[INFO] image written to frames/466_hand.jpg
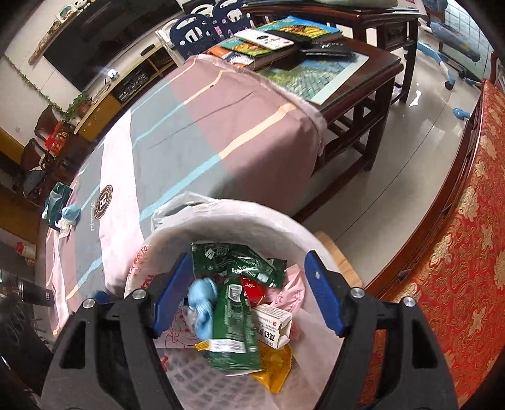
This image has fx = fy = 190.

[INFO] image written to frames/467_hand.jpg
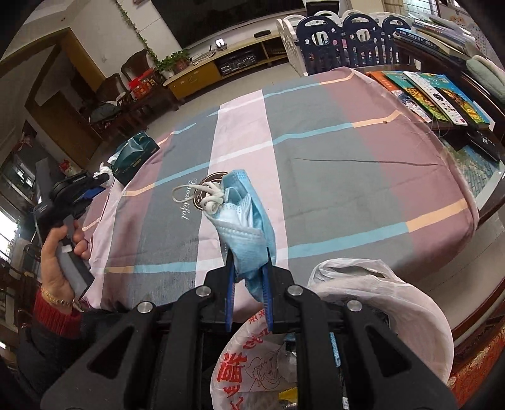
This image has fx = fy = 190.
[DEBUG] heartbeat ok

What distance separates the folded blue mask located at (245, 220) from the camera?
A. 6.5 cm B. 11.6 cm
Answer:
B
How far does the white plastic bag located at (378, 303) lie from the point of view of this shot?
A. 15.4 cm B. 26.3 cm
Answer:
A
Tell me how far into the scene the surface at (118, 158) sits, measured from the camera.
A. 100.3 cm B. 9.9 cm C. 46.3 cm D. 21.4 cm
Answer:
C
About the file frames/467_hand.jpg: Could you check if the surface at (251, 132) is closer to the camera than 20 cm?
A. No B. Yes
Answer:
A
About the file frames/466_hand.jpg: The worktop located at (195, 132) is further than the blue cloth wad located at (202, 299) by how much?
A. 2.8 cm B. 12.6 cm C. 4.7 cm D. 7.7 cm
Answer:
D
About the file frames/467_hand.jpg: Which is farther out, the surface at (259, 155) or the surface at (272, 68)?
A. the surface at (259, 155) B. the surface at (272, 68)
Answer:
B
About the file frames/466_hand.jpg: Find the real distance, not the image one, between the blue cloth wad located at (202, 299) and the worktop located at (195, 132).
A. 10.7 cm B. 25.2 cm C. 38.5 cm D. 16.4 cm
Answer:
B
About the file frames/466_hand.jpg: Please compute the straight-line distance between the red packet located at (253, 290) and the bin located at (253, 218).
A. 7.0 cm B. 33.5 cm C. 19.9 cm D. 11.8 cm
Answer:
D
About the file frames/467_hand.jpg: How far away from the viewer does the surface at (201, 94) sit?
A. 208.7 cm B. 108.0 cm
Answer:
A
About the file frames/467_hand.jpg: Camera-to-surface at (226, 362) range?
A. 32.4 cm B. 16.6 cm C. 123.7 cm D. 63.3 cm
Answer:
B
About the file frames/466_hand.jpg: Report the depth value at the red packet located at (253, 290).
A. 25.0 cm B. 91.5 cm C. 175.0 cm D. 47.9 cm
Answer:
A
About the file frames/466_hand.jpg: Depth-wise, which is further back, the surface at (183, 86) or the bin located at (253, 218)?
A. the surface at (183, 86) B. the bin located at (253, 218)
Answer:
A
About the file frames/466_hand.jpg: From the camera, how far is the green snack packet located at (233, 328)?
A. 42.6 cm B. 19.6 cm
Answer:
B
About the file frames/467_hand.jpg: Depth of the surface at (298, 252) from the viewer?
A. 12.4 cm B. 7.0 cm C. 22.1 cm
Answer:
C
